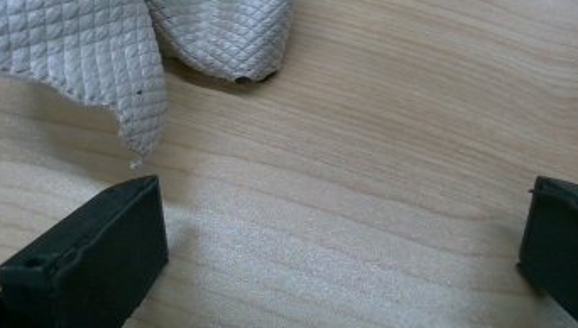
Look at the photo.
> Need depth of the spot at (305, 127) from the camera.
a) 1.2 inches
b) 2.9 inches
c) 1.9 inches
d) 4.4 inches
d
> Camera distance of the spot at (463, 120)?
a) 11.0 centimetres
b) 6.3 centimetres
a
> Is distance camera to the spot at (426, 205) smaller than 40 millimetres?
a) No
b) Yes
a
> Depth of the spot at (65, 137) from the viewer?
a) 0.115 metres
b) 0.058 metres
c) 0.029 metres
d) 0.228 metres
a
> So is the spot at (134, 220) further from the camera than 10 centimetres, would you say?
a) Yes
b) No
b
